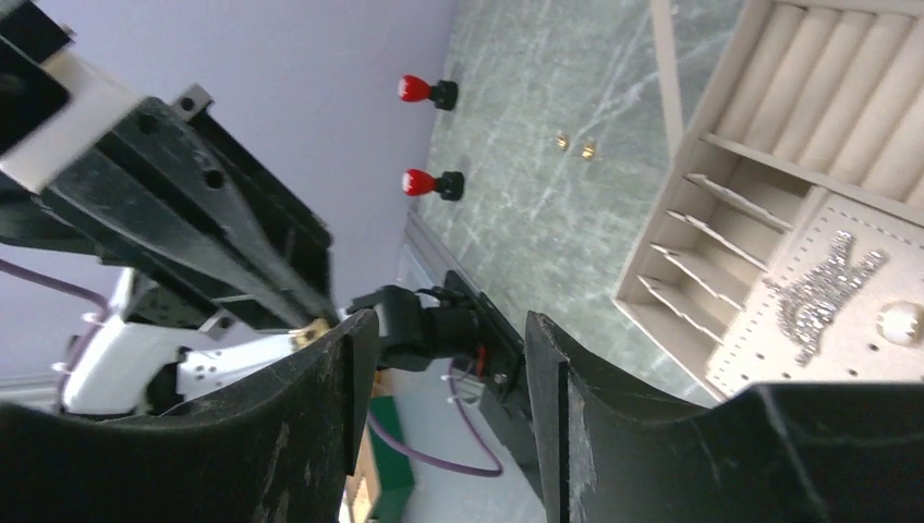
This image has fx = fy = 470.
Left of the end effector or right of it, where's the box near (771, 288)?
right
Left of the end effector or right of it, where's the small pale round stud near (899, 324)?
right
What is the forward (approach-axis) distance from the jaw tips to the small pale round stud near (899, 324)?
about 0.2 in
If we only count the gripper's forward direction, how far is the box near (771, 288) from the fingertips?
about 1.5 in
